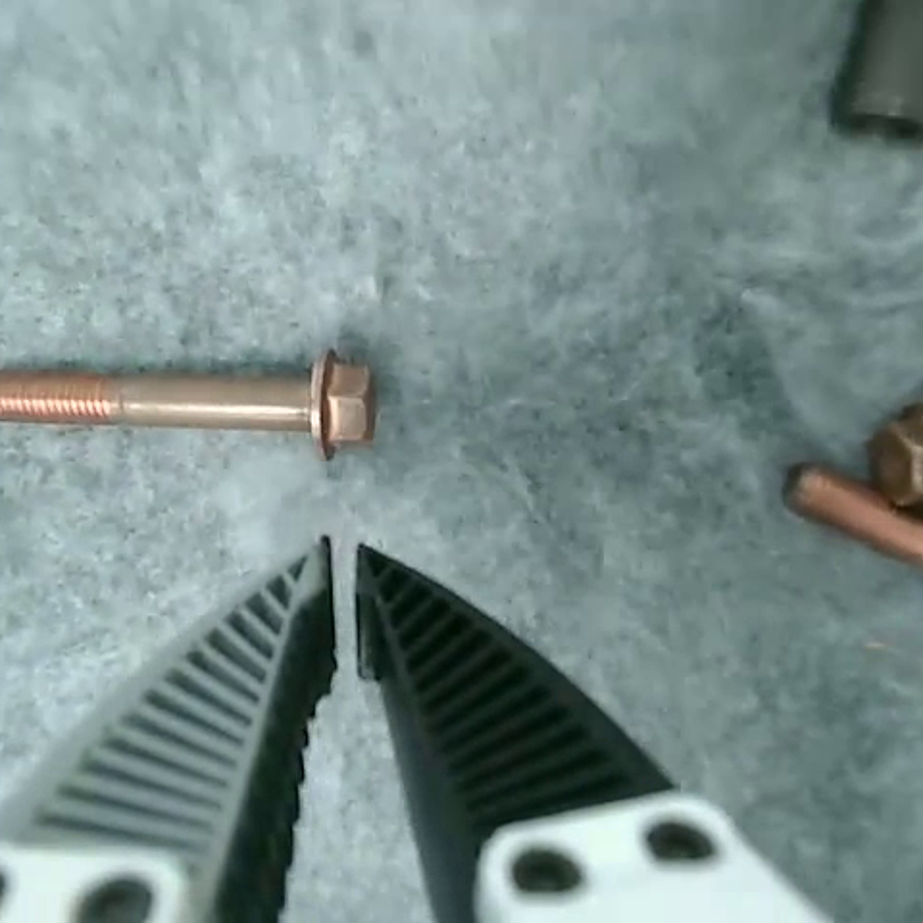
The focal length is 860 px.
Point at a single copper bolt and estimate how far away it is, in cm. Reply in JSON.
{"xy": [175, 402], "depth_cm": 15.9}
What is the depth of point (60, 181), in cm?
16.0
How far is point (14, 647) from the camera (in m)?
0.169
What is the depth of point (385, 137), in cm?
16.1
